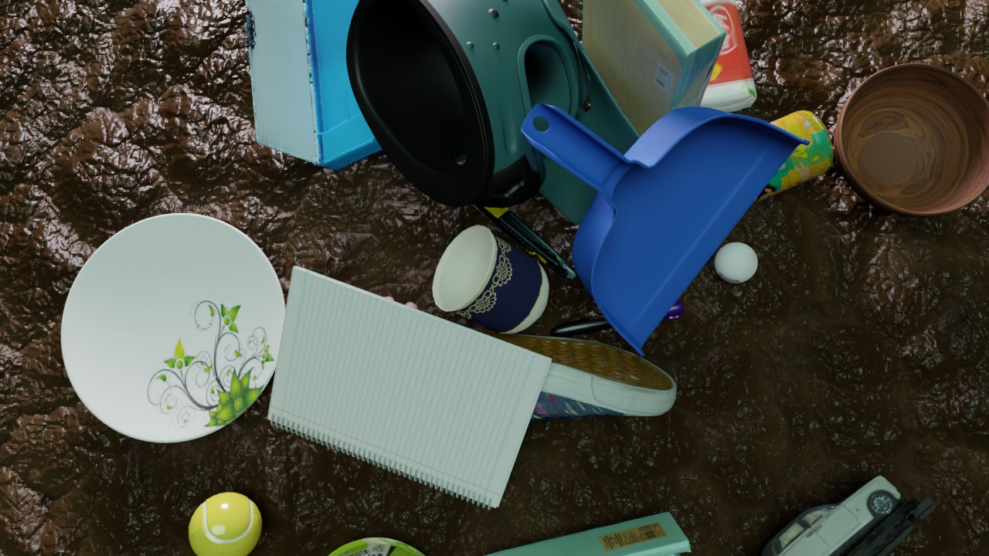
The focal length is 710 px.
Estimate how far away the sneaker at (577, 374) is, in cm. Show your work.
Opposite edges: (480, 330), (673, 403)
True size parallel to the image plane: about 19.7 cm
Size in pixels = sqrt((673 - 480)^2 + (403 - 330)^2) = 206 px
Depth = focal length * true size / size in pixels = 710 * 19.7 / 206 = 67.9 cm
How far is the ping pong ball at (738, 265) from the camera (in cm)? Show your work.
Opposite edges: (713, 262), (758, 262)
True size parallel to the image plane: about 4.4 cm
Size in pixels = 758 - 713 = 45 px
Depth = focal length * true size / size in pixels = 710 * 4.4 / 45 = 69.4 cm
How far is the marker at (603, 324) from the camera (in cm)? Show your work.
Opposite edges: (550, 333), (684, 308)
True size parallel to the image plane: about 13.5 cm
Size in pixels = sqrt((684 - 550)^2 + (333 - 308)^2) = 136 px
Depth = focal length * true size / size in pixels = 710 * 13.5 / 136 = 70.5 cm
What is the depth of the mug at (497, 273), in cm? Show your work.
Opposite edges: (439, 259), (544, 311)
True size parallel to the image plane: about 11.3 cm
Size in pixels = sqrt((544 - 439)^2 + (311 - 259)^2) = 117 px
Depth = focal length * true size / size in pixels = 710 * 11.3 / 117 = 68.6 cm
